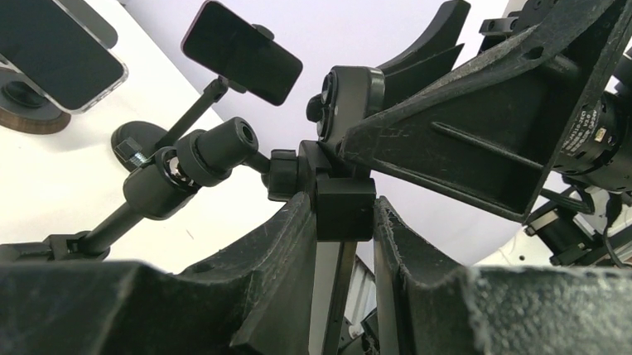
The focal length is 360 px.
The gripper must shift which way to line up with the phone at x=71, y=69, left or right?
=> left
